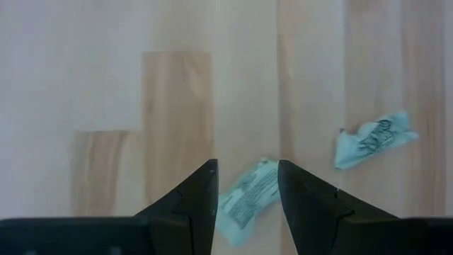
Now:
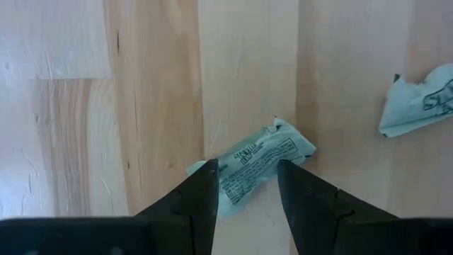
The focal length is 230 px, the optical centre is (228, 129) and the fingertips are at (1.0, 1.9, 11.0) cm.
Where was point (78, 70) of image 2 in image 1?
[115, 124]
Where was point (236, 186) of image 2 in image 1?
[241, 212]
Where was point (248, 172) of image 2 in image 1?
[249, 198]
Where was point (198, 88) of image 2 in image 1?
[211, 140]
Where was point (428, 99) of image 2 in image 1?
[360, 144]
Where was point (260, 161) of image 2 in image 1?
[255, 189]
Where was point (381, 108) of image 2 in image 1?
[334, 150]
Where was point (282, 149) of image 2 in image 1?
[270, 177]
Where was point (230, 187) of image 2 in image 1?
[236, 214]
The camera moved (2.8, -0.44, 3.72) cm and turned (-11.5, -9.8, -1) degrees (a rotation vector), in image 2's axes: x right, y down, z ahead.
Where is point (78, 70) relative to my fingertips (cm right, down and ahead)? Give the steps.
Match in image 1: (115, 124)
Lens distortion: small
Without the rotation = (115, 124) rotated by (11.5, 9.8, 1) degrees = (159, 77)
Disparity in x = 159 - 78 = 81 px
Pixels from centre = 159 - 228 = -69 px
Depth = (focal length * move right - pixels from centre * move ahead) / disparity = (230 * 2.8 - (-69) * 3.72) / 81 = (644 - (-256.68)) / 81 = 900.68 / 81 = 11.1 cm
Right of the camera = (x - centre x) * depth / focal length = (78 - 228) * 11.1 / 230 = -7.2 cm
Down from the camera = (y - centre y) * depth / focal length = (70 - 129) * 11.1 / 230 = -2.8 cm
From the fingertips = (right, down, depth) - fingertips = (-7.2, -2.8, 11.1) - (1.0, 1.9, 11.0) = (-8.2, -4.7, 0.1) cm
Would closing now pinch that exact spot? no
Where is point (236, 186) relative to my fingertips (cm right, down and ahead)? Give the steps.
Match in image 1: (241, 212)
Lens distortion: small
Without the rotation = (241, 212) rotated by (11.5, 9.8, 1) degrees = (279, 164)
Disparity in x = 279 - 236 = 43 px
Pixels from centre = 279 - 228 = 51 px
Depth = (focal length * move right - pixels from centre * move ahead) / disparity = (230 * 2.8 - 51 * 3.72) / 43 = (644 - 189.72) / 43 = 454.28 / 43 = 10.6 cm
Right of the camera = (x - centre x) * depth / focal length = (236 - 228) * 10.6 / 230 = 0.4 cm
Down from the camera = (y - centre y) * depth / focal length = (186 - 129) * 10.6 / 230 = 2.6 cm
From the fingertips = (right, down, depth) - fingertips = (0.4, 2.6, 10.6) - (1.0, 1.9, 11.0) = (-0.6, 0.7, -0.4) cm
Would closing now pinch that exact spot? yes
